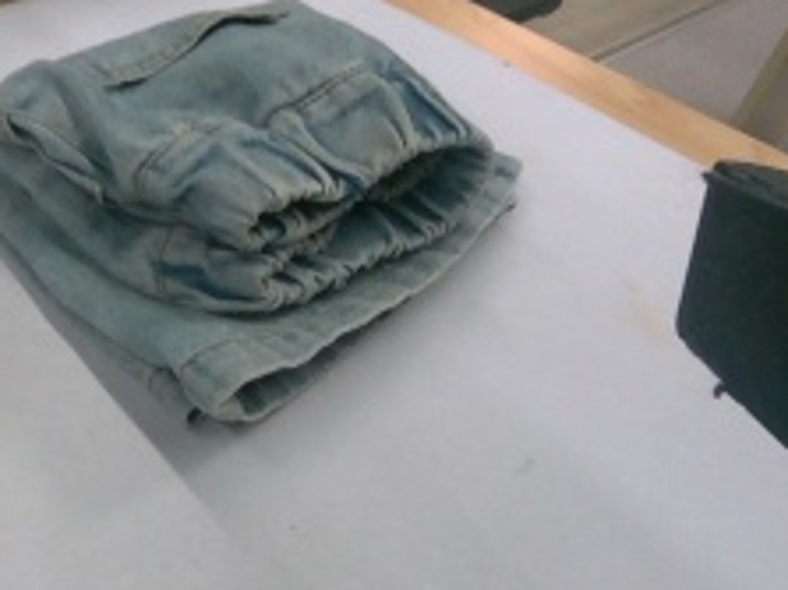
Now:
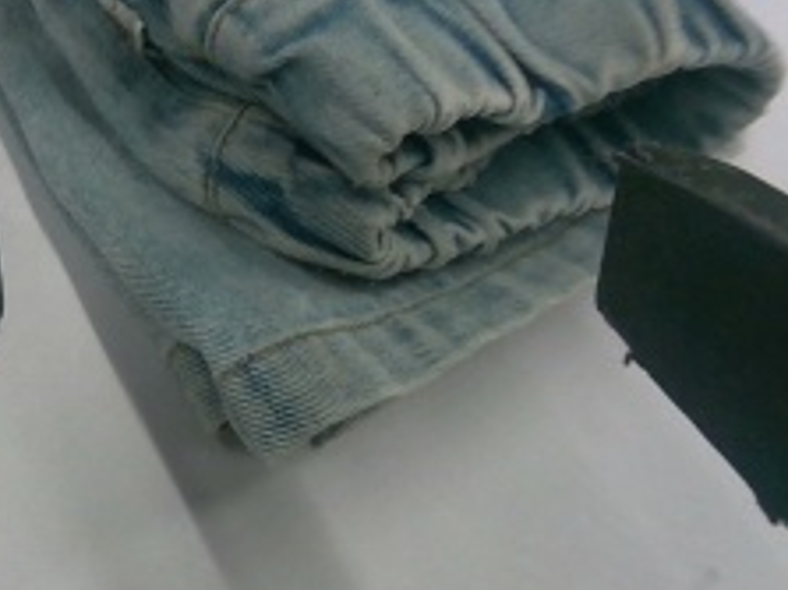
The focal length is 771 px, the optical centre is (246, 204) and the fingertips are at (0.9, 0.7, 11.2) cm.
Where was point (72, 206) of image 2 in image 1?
[72, 306]
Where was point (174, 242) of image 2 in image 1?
[142, 314]
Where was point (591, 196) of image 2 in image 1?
[402, 242]
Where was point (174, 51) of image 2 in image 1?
[123, 200]
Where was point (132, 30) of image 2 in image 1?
[94, 192]
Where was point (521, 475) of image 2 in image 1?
[393, 423]
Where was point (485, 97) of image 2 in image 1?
[304, 186]
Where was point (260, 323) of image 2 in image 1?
[198, 339]
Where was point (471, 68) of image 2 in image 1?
[294, 172]
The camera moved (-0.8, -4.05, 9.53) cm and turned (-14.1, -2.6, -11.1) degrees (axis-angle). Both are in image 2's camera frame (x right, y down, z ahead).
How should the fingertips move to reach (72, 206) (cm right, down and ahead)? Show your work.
Match in image 1: (72, 306)
Lens distortion: small
Corrected for the turn = (72, 306) rotated by (14.1, 2.6, 11.1) degrees = (110, 84)
Shift in y = 84 − 206 = -122 px
Pixels from centre = 84 − 204 = -120 px
Depth = (focal length × move down − pixels from centre × move ahead) / shift = (771 × (-4.05) − (-120) × 9.53) / (-122) = (-3122.55 − (-1143.6)) / (-122) = -1978.95 / (-122) = 16.2 cm
Right of the camera = (x − centre x) × depth / focal length = (72 − 246) × 16.2 / 771 = -3.7 cm
Down from the camera = (y − centre y) × depth / focal length = (206 − 204) × 16.2 / 771 = 0.0 cm
From the fingertips = (right, down, depth) − fingertips = (-3.7, 0.0, 16.2) − (0.9, 0.7, 11.2) = (-4.6, -0.7, 5.0) cm
Would the fingertips close on that exact spot? no
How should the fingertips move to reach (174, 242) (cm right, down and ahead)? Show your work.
Match in image 1: (142, 314)
Lens distortion: small
Corrected for the turn = (142, 314) rotated by (14.1, 2.6, 11.1) degrees = (177, 106)
Shift in y = 106 − 242 = -136 px
Pixels from centre = 106 − 204 = -98 px
Depth = (focal length × move down − pixels from centre × move ahead) / shift = (771 × (-4.05) − (-98) × 9.53) / (-136) = (-3122.55 − (-933.94)) / (-136) = -2188.61 / (-136) = 16.1 cm
Right of the camera = (x − centre x) × depth / focal length = (174 − 246) × 16.1 / 771 = -1.5 cm
Down from the camera = (y − centre y) × depth / focal length = (242 − 204) × 16.1 / 771 = 0.8 cm
From the fingertips = (right, down, depth) − fingertips = (-1.5, 0.8, 16.1) − (0.9, 0.7, 11.2) = (-2.4, 0.1, 4.9) cm
Would the fingertips close on that exact spot? no
